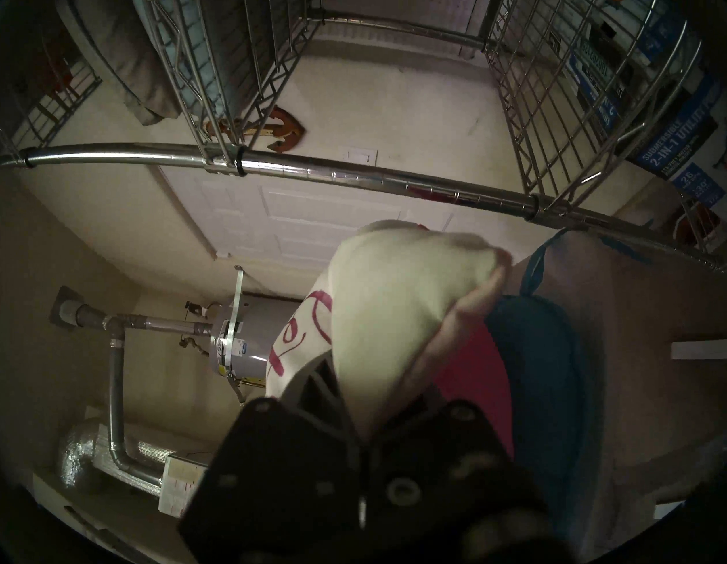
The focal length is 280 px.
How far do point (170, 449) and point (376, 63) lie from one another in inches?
88.94

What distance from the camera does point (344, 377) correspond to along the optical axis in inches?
3.57

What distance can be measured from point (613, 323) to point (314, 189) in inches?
40.94

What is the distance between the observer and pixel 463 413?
0.237 feet

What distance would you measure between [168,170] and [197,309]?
1479 millimetres

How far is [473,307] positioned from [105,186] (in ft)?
5.624

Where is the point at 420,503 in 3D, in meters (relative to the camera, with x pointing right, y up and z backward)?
(0.011, -0.043, -0.049)

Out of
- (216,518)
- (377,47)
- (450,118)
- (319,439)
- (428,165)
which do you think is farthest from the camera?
(428,165)

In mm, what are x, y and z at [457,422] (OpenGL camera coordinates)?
(24, -36, -70)

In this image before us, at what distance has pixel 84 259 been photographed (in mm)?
1757

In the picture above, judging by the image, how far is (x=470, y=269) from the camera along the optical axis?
90 millimetres

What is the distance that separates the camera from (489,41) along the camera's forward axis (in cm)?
45.8

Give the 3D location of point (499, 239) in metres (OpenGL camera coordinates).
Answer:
(0.616, 0.192, -1.227)

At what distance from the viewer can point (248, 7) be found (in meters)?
0.243

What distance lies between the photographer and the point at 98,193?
1.172 metres

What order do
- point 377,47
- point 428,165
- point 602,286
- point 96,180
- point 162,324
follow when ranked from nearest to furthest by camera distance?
1. point 602,286
2. point 377,47
3. point 428,165
4. point 96,180
5. point 162,324

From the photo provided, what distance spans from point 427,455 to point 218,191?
1.339 metres

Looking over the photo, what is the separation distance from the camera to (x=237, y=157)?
273 millimetres

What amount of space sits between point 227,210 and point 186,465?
1434 millimetres

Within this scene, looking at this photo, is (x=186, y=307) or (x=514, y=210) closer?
(x=514, y=210)

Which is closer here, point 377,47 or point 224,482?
point 224,482

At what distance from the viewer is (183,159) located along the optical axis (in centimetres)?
27.7
